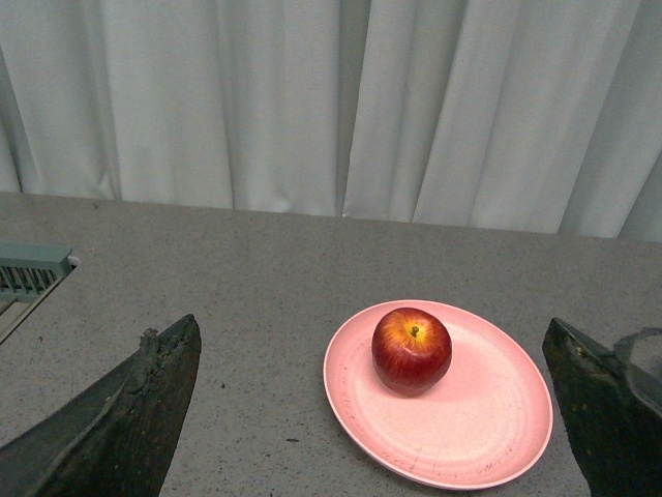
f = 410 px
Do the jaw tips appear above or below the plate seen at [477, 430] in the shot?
The jaw tips appear above the plate seen at [477, 430] in the shot.

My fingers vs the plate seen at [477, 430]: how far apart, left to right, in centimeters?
13 centimeters right, more or less.

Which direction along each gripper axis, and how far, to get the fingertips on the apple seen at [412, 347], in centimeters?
You'd move 7 centimeters right, 20 centimeters down and 21 centimeters forward.

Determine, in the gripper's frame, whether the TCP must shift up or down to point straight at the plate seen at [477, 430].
It's down.

